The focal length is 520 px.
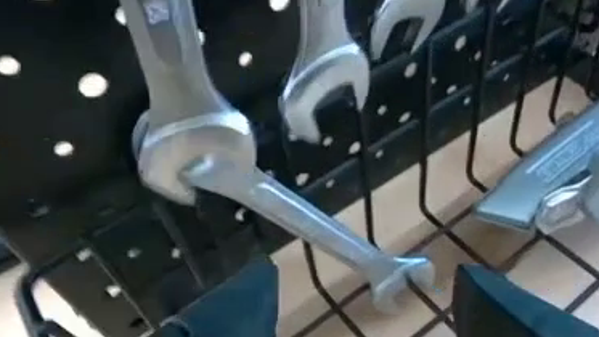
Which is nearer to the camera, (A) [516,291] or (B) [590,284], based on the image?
(A) [516,291]

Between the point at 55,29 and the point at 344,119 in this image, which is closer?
the point at 55,29

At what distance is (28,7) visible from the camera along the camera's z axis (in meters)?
0.098

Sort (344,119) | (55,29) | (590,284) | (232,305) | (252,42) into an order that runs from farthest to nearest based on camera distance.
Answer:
(590,284) > (344,119) > (252,42) > (55,29) > (232,305)

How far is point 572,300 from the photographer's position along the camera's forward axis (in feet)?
0.697

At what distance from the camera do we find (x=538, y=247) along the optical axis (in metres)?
0.229

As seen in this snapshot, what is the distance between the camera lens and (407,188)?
253 millimetres

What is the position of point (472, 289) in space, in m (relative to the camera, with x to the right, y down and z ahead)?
(0.031, 0.022, 0.090)

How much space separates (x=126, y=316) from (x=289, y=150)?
7.3 cm

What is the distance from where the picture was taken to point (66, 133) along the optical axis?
11.7 centimetres

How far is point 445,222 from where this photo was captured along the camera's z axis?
0.793 ft

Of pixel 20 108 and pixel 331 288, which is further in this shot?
pixel 331 288

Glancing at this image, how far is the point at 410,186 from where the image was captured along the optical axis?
25.3 centimetres

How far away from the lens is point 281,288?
22.8 cm

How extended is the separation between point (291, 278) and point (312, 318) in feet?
0.070

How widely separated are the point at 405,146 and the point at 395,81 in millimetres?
35

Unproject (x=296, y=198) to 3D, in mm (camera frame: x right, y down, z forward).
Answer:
(-1, 9, 148)

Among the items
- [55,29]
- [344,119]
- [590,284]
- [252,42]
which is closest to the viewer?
[55,29]

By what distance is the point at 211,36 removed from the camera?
121 millimetres

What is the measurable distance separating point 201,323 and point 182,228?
0.080 metres

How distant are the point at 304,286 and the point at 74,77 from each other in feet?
0.477

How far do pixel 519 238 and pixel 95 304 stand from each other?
0.591ft

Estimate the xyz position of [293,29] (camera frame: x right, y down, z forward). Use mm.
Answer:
(-1, -34, 132)
